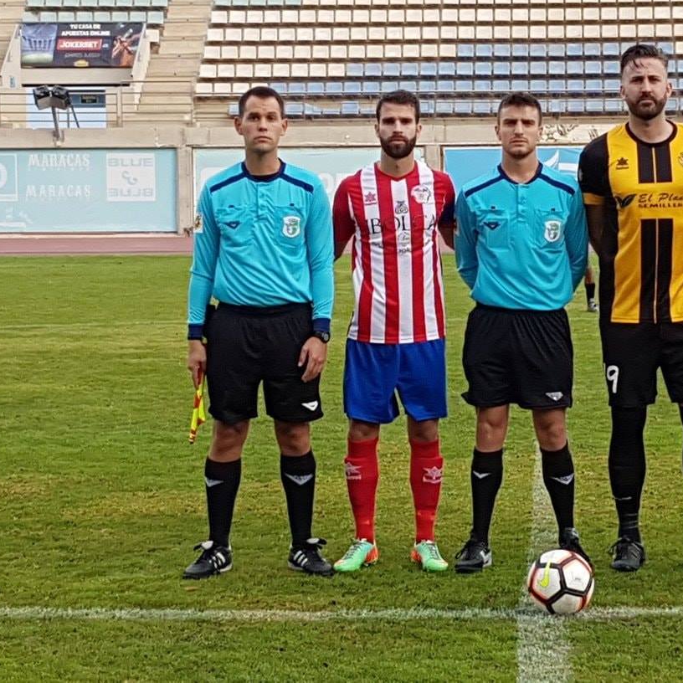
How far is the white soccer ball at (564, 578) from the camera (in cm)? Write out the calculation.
Edge pixels: (526, 582), (594, 582)
Physical size ~ 21.7 cm
Size in pixels = 594 - 526 = 68 px
Focal length ~ 1230 px
Distance from the camera = focal length * physical size / size in pixels = 1230 * 21.7 / 68 = 392.5 cm
